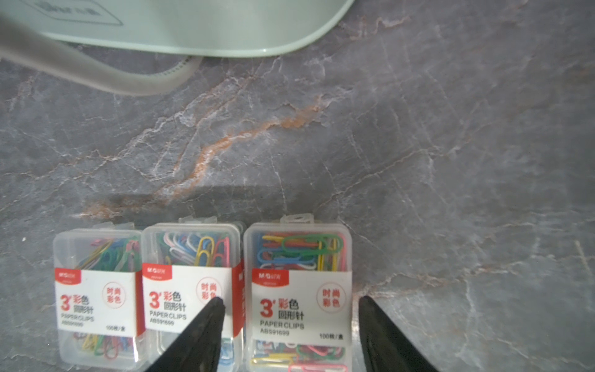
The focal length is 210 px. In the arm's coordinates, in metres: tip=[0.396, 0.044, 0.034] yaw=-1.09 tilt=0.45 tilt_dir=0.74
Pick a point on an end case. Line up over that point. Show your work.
End case: pixel (298, 257)
Where the gripper would land: (292, 303)
Gap right in the picture ≈ 0.003 m
Gap up in the picture ≈ 0.020 m
Picture right, in the arm's axes = (cos(yaw), sin(yaw)) = (cos(-1.09), sin(-1.09)) = (0.462, -0.887)
Picture up, in the arm's axes = (-sin(yaw), cos(yaw)) = (0.887, 0.462)
Move = gap right × picture right + gap up × picture up = 0.003 × (0.462, -0.887) + 0.020 × (0.887, 0.462) = (0.019, 0.007) m
Goal = tip + move = (0.396, 0.044) + (0.019, 0.007) = (0.415, 0.051) m
Distance to move = √(0.019² + 0.007²) = 0.02025 m
Lined up before moving (within 0.02 m)? 0.02025 ≥ 0.02, so no
